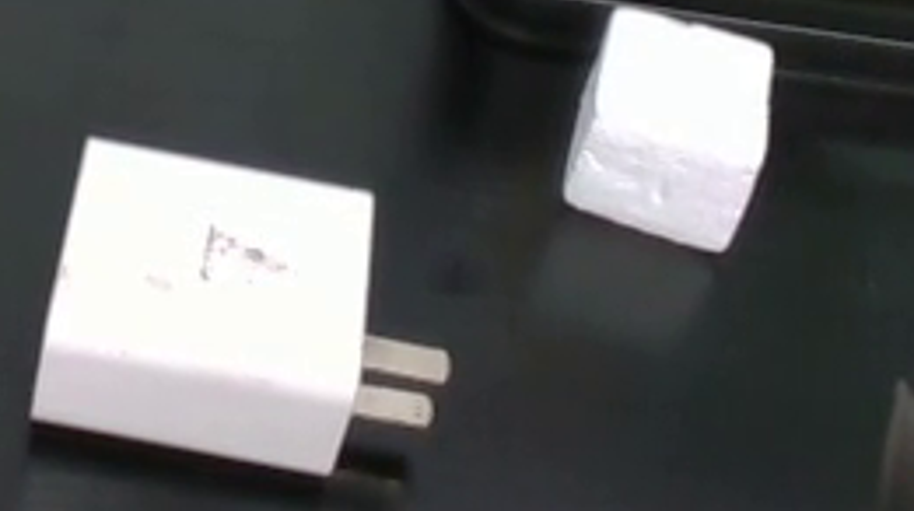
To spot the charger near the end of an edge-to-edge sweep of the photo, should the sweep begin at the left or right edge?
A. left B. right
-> B
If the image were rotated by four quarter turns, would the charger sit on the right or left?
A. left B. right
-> A
